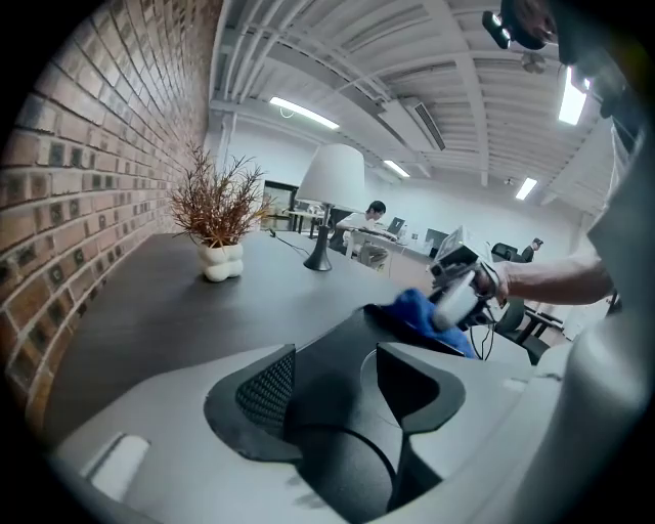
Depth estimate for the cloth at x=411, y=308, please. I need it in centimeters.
16.6 cm

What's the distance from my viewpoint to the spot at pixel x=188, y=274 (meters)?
0.292 m

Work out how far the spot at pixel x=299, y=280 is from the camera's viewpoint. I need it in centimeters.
39.6 cm

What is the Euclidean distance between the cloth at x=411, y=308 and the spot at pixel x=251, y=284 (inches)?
12.8 in

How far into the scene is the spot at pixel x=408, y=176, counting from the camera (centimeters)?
388.7 cm

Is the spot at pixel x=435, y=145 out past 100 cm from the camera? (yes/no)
Yes

